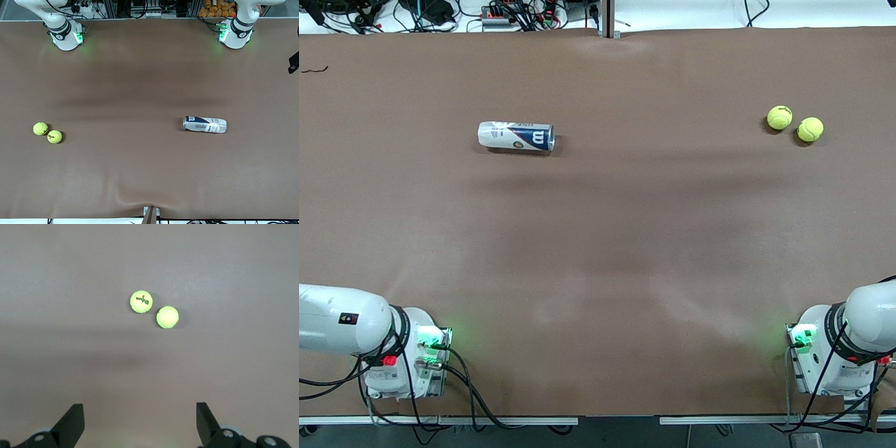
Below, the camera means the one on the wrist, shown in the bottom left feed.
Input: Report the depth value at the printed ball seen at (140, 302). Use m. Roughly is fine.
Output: 0.56
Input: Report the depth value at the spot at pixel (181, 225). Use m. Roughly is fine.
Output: 0.57
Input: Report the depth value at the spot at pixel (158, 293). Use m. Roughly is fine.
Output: 0.61
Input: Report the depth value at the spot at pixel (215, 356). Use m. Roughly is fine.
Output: 0.63
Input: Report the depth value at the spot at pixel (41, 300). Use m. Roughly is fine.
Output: 0.64
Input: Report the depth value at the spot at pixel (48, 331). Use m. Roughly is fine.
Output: 0.66
